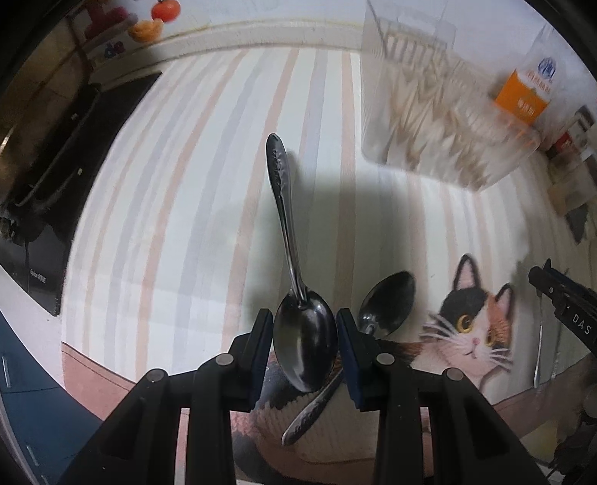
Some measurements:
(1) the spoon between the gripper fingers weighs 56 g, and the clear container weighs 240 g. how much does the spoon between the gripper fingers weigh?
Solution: 56 g
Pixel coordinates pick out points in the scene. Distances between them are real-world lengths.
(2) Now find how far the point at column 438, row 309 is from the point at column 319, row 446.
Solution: 6.2 inches
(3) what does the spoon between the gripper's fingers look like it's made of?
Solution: it looks like it's made of shiny metal.
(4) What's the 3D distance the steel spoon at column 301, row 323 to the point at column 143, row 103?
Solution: 14.9 inches
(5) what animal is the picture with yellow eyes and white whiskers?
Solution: a cat
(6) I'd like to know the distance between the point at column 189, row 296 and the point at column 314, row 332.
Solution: 4.6 inches
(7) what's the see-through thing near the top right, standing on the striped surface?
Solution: it's a clear plastic basket or container.
